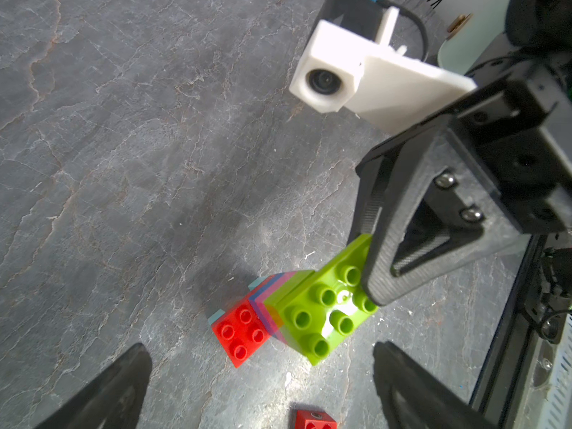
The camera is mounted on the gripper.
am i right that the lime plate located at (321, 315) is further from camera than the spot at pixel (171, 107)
Nope.
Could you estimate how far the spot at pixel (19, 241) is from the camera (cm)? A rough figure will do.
18cm.
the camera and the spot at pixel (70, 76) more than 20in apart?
Nope.
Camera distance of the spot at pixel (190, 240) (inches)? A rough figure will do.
9in.
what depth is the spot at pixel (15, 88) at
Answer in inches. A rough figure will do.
8in.
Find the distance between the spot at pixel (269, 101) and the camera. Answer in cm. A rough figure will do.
31cm.
